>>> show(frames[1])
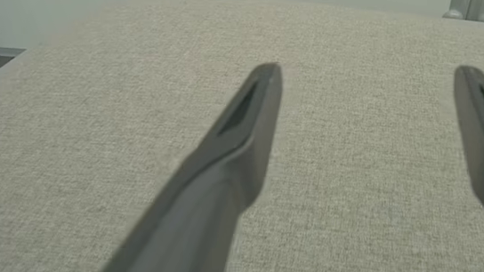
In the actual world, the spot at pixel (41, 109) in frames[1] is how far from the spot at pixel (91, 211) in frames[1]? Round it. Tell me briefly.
approx 11 cm
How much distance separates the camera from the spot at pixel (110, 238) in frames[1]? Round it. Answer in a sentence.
The camera is 25 cm from the spot at pixel (110, 238) in frames[1].
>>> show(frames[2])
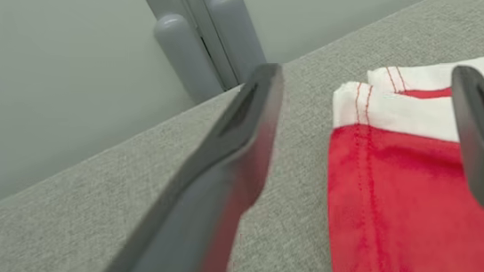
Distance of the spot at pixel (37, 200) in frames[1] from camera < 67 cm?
Yes
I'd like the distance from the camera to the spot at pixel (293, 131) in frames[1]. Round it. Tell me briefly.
Close to 29 cm.
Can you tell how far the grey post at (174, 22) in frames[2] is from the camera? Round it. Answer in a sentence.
The depth is 51 cm.
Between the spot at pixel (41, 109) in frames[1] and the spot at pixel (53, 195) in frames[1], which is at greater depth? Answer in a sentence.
That's the spot at pixel (41, 109) in frames[1].
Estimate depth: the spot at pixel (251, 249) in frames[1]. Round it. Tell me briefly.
Roughly 23 cm.
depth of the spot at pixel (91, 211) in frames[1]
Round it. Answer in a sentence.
It's about 26 cm away.
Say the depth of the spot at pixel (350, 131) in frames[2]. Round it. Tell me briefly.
Around 20 cm.
